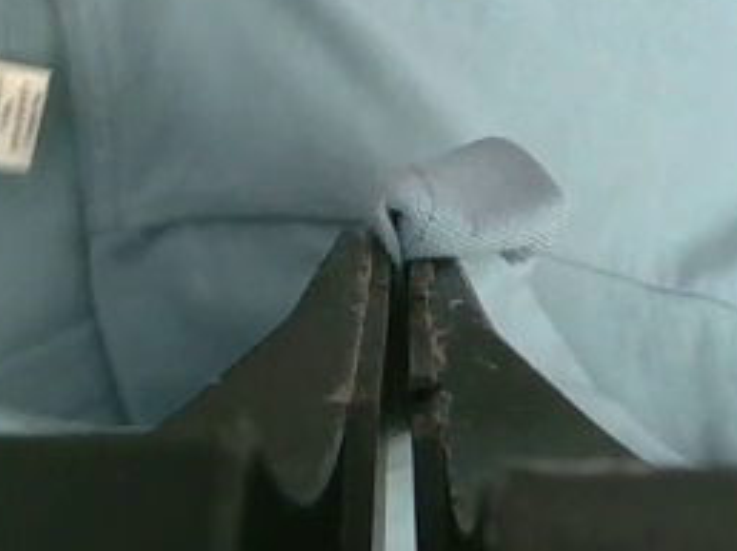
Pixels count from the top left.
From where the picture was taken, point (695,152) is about 36.9 centimetres away.
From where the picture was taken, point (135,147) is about 28.8 centimetres away.
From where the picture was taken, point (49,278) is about 28.4 centimetres away.
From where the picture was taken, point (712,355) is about 36.8 centimetres away.
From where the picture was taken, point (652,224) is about 36.1 centimetres away.
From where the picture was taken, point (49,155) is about 28.2 centimetres away.
